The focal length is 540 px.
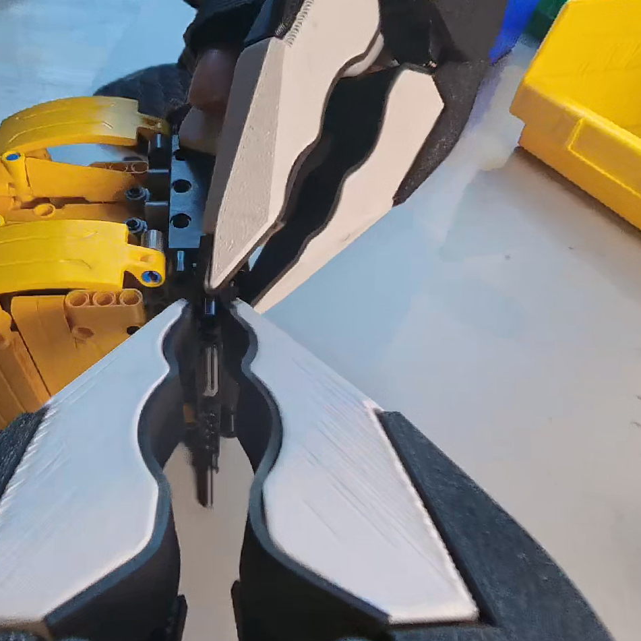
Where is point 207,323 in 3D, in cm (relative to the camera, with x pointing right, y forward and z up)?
(-3.1, 14.0, -0.1)

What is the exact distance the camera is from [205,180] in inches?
6.68

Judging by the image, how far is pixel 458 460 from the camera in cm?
25.3

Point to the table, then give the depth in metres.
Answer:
(481, 409), 0.279 metres

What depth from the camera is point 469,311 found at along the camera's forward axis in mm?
332

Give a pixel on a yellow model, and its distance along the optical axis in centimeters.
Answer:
(47, 269), 13.4 centimeters

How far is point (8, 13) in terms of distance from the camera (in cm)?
233.3

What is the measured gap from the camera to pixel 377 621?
63 mm

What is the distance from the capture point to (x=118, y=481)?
0.075 metres

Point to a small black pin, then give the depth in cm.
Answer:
(206, 398), 13.9 cm

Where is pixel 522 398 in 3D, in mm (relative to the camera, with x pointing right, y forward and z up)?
(94, 290, -40)

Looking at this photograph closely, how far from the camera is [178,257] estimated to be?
0.486 ft

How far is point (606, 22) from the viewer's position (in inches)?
18.42
